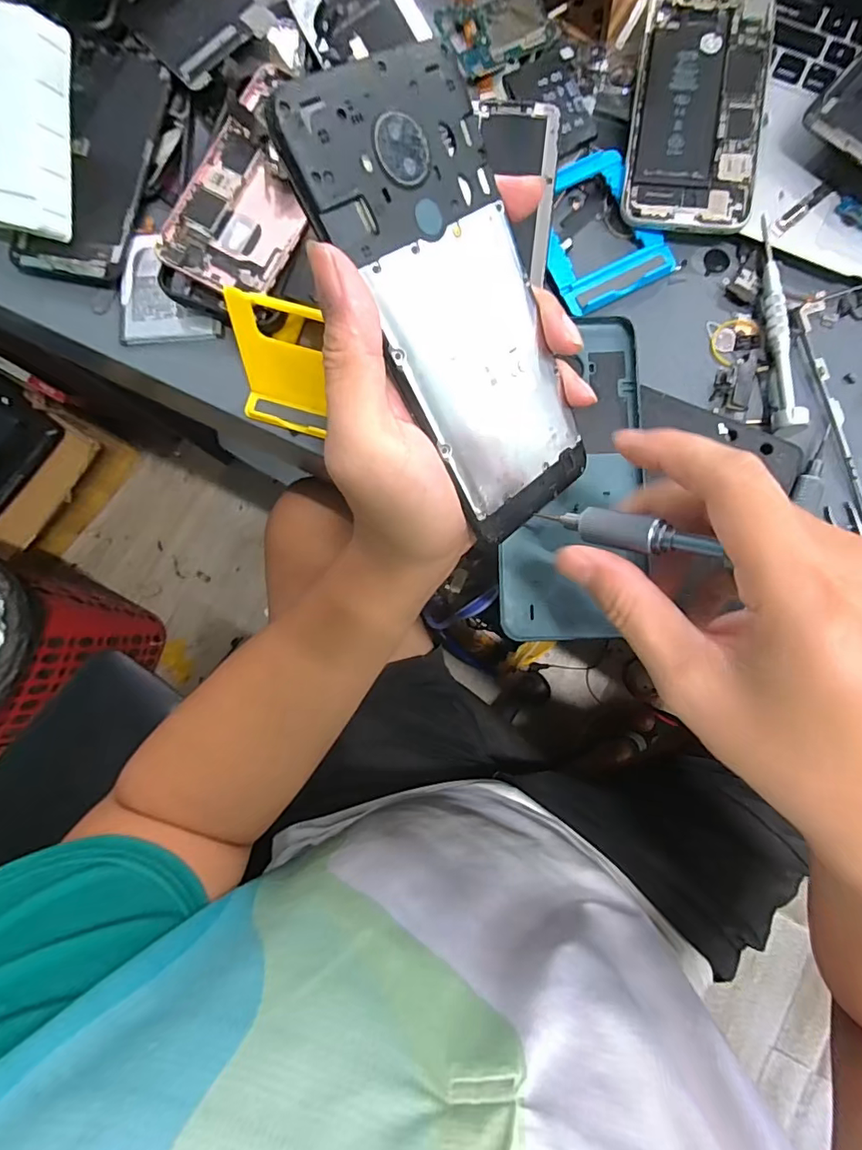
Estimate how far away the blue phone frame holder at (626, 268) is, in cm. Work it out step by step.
Edges: (561, 166), (627, 296)
True size across the line of sight: about 8.7 cm
Size in the image = sqrt((627 - 561)^2 + (296 - 166)^2) = 146 px
Focal length: about 510 px
Distance from the camera = focal length * true size / size in the image = 510 * 8.7 / 146 = 30.4 cm
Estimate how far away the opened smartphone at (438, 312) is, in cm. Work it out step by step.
Edges: (348, 62), (538, 512)
True size across the line of sight: about 19.9 cm
Size in the image = sqrt((538 - 348)^2 + (512 - 62)^2) = 488 px
Distance from the camera = focal length * true size / size in the image = 510 * 19.9 / 488 = 20.8 cm
